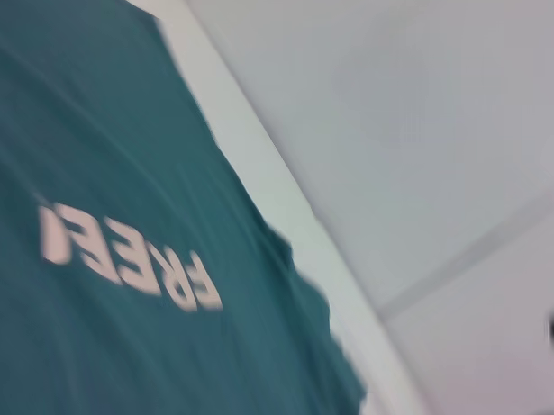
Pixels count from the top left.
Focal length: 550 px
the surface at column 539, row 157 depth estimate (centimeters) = 83.8
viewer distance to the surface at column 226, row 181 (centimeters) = 63.2
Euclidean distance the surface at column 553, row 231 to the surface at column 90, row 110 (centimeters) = 67.8
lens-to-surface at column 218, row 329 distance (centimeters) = 41.0
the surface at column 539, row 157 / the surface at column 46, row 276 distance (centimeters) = 76.4
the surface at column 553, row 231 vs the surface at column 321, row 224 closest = surface at column 553, row 231
